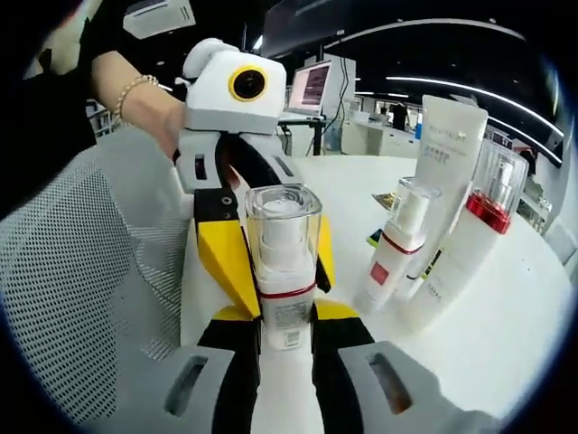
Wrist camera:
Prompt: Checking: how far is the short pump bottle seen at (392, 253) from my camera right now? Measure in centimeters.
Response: It's roughly 11.3cm from the lens.

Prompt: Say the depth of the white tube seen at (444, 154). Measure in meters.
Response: Roughly 0.098m from the viewpoint.

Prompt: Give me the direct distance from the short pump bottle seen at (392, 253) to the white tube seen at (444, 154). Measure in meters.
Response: Estimated: 0.085m.

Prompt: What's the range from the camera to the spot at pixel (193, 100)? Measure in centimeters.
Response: That's 10.1cm.

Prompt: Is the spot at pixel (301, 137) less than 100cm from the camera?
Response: Nope

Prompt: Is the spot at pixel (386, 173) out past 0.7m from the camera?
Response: Nope

